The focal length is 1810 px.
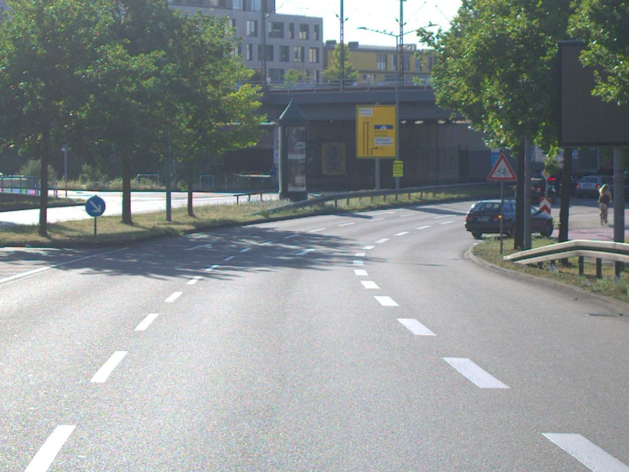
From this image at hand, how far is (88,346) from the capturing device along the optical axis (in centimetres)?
1853

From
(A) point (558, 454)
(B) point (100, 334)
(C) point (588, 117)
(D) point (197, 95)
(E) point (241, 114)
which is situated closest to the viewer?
(A) point (558, 454)

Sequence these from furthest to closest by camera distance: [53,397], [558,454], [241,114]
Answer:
[241,114] → [53,397] → [558,454]

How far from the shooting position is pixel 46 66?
169 ft

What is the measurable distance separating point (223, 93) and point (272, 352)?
152ft

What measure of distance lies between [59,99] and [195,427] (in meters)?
39.3

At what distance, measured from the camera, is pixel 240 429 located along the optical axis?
1209 centimetres

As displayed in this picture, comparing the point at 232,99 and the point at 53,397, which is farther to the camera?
the point at 232,99

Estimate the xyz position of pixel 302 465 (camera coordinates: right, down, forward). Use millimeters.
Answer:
(-72, 1332, 10582)

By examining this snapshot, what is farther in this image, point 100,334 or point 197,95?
point 197,95

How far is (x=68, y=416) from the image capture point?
41.5ft

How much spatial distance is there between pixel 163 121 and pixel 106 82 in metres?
11.1

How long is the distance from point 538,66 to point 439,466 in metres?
31.4

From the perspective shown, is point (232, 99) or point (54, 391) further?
point (232, 99)

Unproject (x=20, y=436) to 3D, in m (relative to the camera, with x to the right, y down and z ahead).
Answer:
(-1.88, 1.27, 11.56)

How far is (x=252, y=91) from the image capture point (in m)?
76.6

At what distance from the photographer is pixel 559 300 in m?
29.7

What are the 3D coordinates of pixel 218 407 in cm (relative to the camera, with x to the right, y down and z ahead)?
(-71, 127, 1349)

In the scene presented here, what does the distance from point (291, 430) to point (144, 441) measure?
3.70 feet

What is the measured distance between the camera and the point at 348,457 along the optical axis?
1101cm

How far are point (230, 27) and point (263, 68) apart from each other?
9.51 metres

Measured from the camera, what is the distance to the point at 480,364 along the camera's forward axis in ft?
57.8

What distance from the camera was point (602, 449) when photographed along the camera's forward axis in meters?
11.6
